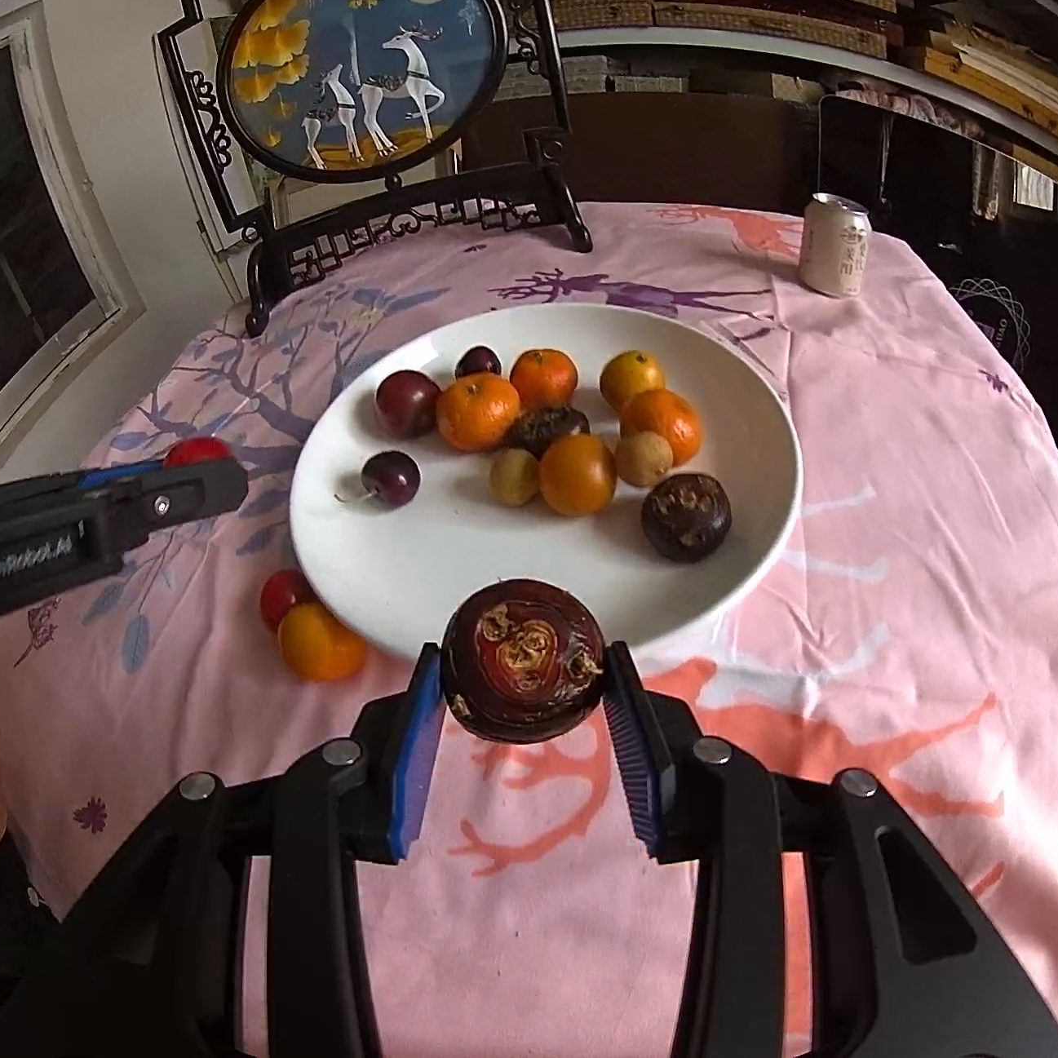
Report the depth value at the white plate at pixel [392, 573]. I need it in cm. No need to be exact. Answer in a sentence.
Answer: The z-distance from the camera to the white plate at pixel [392, 573] is 23 centimetres.
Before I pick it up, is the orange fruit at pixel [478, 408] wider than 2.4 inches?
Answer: No
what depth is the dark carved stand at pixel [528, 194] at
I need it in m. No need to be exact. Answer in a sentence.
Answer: The z-distance from the camera to the dark carved stand at pixel [528, 194] is 0.47 metres.
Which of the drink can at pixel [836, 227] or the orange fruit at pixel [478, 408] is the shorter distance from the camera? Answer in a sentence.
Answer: Between the drink can at pixel [836, 227] and the orange fruit at pixel [478, 408], the one that comes first in depth is the orange fruit.
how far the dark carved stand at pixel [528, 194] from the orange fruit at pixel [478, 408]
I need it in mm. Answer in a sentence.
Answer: The distance of the dark carved stand at pixel [528, 194] from the orange fruit at pixel [478, 408] is about 388 millimetres.
